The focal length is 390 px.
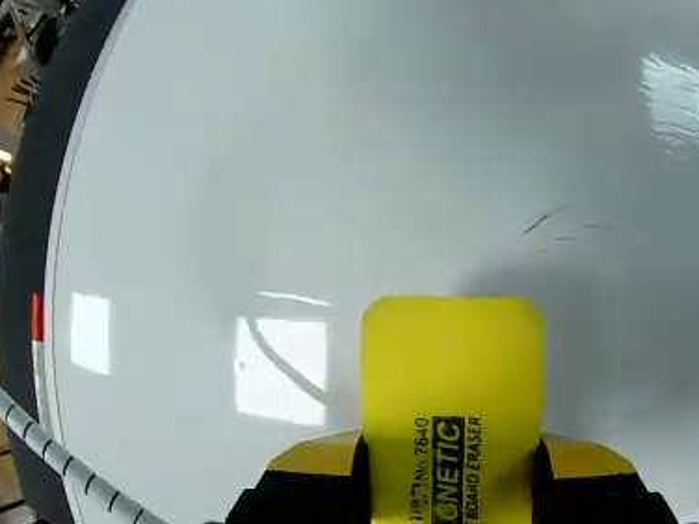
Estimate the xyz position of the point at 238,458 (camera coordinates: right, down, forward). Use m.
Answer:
(-0.065, 0.102, 0.187)

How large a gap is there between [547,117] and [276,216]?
143mm

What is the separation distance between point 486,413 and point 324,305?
107 mm

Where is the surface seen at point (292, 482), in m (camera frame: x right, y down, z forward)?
(-0.015, 0.047, 0.076)

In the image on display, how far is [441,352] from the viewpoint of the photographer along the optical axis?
0.303ft

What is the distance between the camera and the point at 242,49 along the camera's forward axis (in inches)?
8.62

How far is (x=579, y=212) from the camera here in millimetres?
156

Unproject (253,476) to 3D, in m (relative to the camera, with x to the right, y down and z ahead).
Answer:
(-0.058, 0.111, 0.184)

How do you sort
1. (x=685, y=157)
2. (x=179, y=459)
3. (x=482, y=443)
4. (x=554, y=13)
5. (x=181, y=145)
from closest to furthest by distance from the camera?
(x=482, y=443) → (x=685, y=157) → (x=554, y=13) → (x=179, y=459) → (x=181, y=145)

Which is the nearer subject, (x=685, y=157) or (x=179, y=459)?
(x=685, y=157)

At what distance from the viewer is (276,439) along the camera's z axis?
0.18 metres

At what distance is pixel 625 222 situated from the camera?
0.489 ft

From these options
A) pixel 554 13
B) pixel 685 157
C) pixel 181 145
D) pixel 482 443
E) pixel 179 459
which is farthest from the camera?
pixel 181 145

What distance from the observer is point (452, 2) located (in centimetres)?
18.6

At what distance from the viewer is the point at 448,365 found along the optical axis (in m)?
0.09

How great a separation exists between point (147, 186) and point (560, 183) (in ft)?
0.77

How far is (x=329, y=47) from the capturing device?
7.92 inches

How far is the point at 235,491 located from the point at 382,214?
0.555 ft

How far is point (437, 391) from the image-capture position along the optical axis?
9.0cm

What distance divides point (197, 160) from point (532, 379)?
206 millimetres

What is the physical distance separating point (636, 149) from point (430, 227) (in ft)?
0.37

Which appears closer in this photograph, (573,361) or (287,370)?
(573,361)

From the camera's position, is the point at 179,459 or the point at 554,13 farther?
the point at 179,459
